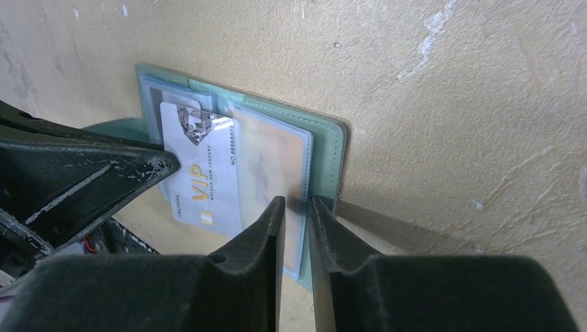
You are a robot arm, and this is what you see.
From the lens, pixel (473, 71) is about 9.4 cm away.
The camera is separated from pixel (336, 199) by 14.5 cm.
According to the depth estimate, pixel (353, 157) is 13.2 cm from the camera.
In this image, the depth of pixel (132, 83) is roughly 21.5 cm.
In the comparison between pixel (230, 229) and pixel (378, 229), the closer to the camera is pixel (378, 229).
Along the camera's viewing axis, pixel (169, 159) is 18.5 cm out.
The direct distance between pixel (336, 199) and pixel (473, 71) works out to 7.8 cm.
